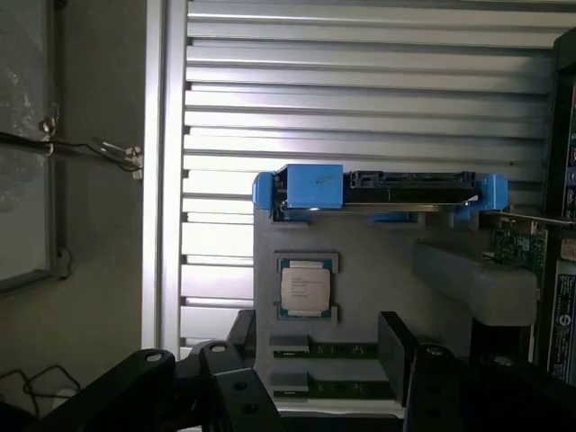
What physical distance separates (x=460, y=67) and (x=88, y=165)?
45.20 inches

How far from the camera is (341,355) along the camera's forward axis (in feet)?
1.008

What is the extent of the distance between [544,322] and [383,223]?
0.167 metres

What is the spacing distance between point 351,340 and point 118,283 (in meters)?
1.041

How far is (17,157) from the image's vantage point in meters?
1.001

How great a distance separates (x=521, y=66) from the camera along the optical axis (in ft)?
1.036

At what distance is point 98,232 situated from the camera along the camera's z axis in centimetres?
115.2

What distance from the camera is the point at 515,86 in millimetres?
317

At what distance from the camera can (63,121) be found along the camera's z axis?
1.103 meters

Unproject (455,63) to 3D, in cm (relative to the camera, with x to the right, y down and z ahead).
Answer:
(15.3, -14.2, 31.7)

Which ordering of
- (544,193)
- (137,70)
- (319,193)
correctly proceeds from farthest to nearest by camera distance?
(137,70)
(544,193)
(319,193)

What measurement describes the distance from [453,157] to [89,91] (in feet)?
3.759

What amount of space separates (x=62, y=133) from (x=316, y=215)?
1.109 metres

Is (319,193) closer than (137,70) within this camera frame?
Yes

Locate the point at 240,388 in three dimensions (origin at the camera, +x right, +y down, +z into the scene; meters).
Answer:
(-0.011, 0.038, 0.080)

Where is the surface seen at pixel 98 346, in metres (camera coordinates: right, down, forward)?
(-0.633, 0.422, 1.177)

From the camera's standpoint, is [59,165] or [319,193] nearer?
[319,193]

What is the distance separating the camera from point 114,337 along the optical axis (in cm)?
117.2

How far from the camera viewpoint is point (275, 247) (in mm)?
321

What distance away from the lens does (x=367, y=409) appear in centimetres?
32.6

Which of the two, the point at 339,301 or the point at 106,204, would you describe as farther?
the point at 106,204

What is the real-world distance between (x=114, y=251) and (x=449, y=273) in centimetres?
114.1

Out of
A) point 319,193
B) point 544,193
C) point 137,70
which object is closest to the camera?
point 319,193
